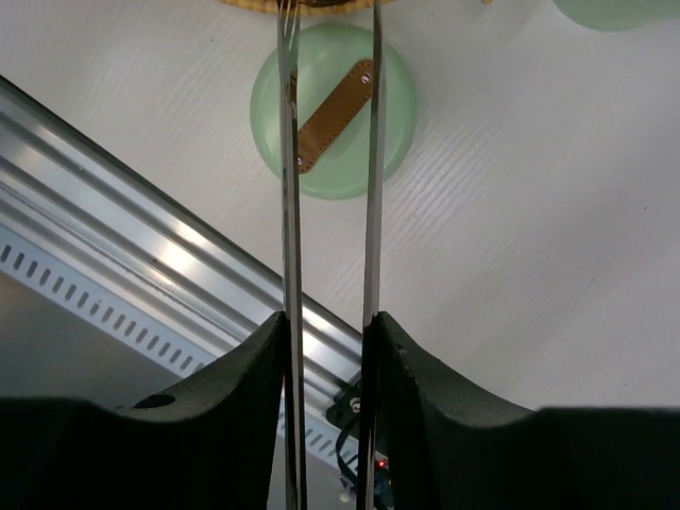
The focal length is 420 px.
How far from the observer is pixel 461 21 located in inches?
9.98

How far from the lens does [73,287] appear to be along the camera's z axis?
335mm

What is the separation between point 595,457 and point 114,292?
1.206 feet

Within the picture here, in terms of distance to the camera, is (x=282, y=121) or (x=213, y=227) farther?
(x=213, y=227)

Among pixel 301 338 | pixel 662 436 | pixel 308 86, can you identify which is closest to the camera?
pixel 662 436

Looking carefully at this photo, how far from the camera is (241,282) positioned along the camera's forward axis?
1.086ft

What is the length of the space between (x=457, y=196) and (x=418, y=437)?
255 millimetres

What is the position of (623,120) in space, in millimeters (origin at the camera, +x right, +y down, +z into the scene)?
(189, -92, 274)

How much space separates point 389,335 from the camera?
0.115 meters

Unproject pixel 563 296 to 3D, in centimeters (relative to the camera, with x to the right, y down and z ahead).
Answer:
(17.8, 3.1, 32.8)

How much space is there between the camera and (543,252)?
0.314m

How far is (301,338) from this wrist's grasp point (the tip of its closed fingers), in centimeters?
20.9

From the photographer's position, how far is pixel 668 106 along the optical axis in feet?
0.884

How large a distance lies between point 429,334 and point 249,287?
0.153 m

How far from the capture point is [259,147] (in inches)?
10.64

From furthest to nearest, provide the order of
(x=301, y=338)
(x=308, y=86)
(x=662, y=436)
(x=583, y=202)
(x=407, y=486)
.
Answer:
1. (x=301, y=338)
2. (x=583, y=202)
3. (x=308, y=86)
4. (x=407, y=486)
5. (x=662, y=436)

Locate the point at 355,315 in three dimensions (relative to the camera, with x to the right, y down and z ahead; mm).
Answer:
(13, 46, 340)

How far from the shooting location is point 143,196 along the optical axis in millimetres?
304

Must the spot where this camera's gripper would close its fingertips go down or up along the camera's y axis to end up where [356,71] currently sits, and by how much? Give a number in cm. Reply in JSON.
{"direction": "up", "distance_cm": 12.9}

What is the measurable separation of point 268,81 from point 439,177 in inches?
5.16

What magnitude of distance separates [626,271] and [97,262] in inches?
16.25

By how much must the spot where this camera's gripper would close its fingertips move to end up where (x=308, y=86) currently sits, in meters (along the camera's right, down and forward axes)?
(-0.015, -0.124, 0.102)

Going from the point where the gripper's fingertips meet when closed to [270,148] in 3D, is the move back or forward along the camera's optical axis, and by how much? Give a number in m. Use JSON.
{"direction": "forward", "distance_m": 0.118}

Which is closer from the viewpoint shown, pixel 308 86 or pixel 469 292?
pixel 308 86

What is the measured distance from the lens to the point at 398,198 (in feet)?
0.983

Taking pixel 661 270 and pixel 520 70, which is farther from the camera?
pixel 661 270

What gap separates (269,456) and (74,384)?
36.3cm
